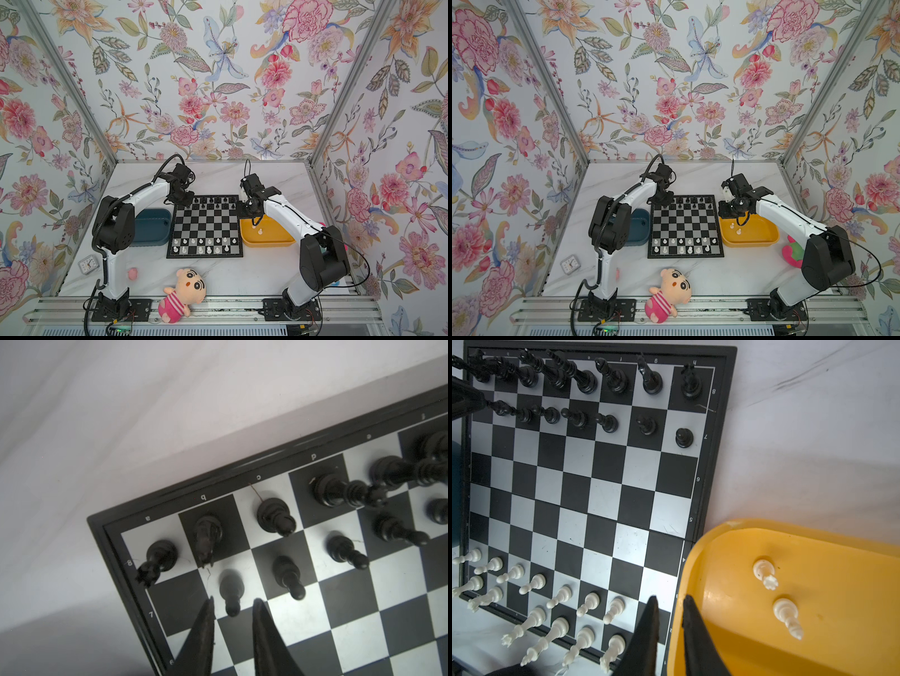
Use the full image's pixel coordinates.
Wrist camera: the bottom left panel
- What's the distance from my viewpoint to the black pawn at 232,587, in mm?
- 119 mm, roughly.
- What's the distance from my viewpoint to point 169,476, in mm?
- 133 mm, roughly.
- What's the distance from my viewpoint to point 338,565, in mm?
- 122 mm, roughly.
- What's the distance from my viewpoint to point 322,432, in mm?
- 108 mm, roughly.
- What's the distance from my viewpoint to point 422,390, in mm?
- 123 mm, roughly.
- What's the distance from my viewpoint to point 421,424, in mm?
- 107 mm, roughly.
